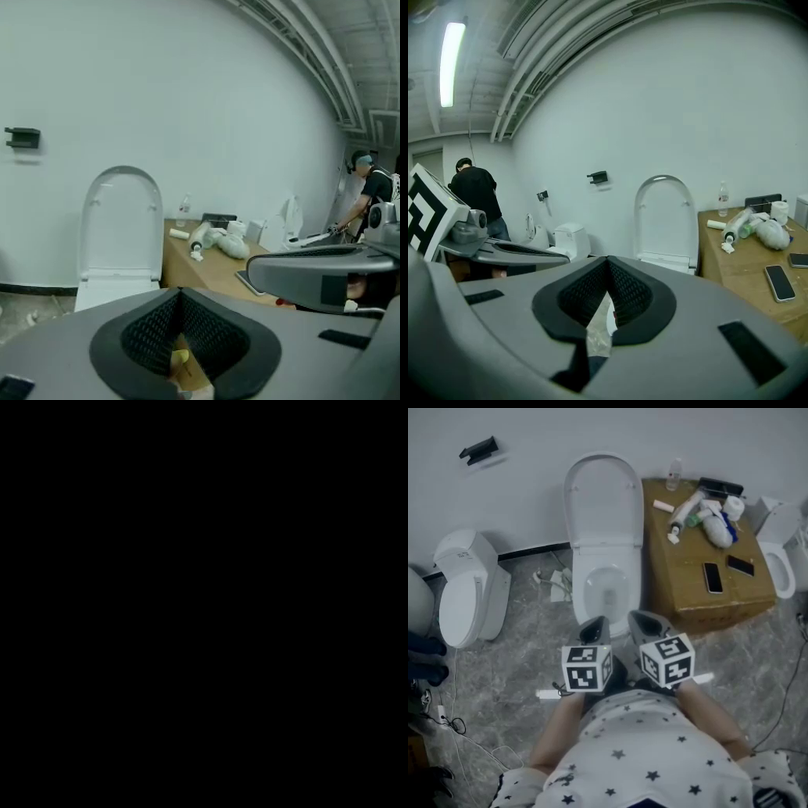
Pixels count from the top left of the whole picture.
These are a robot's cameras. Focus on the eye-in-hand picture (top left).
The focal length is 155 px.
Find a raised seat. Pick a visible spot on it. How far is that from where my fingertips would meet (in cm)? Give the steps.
Where the fingertips would meet: at (190, 281), depth ≈ 11.0 cm
Raised seat: at (121, 222), depth ≈ 67.7 cm
Ahead = object depth − fingertip depth = 67.7 − 11.0 = 56.7 cm
Right of the fingertips ≈ -27.0 cm
Down from the fingertips ≈ 0.2 cm
Straight-line distance = √(ahead² + right² + down²) = √(56.7² + (-27.0)² + 0.2²) = 62.8 cm
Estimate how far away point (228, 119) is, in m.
1.021
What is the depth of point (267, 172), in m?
1.338
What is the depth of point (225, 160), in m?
1.110
